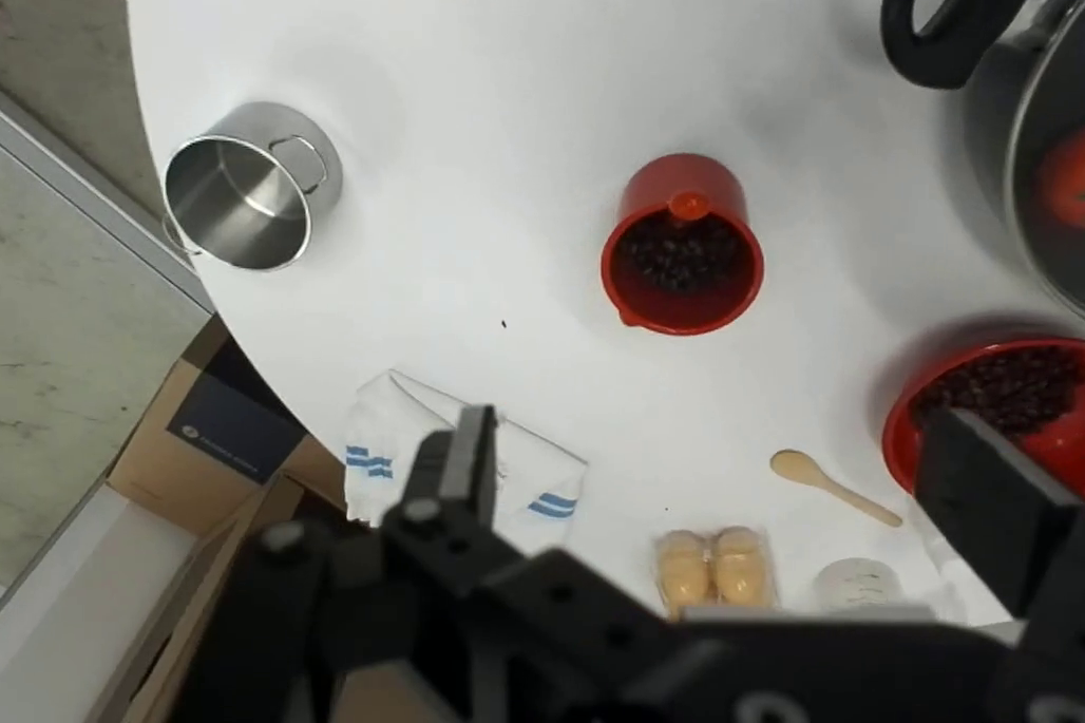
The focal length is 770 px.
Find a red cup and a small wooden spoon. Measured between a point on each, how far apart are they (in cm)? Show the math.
Red cup: pixel (686, 188), depth ≈ 42.4 cm
Small wooden spoon: pixel (794, 465), depth ≈ 63.9 cm
Offset in the image plane ≈ 22.4 cm
Depth offset = 63.9 − 42.4 = 21.5 cm
Distance = √(offset in the image plane² + depth offset²) = √(22.4² + 21.5²) = 31.0 cm
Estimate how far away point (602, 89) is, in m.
0.47
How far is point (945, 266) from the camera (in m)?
0.51
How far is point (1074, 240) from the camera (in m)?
0.42
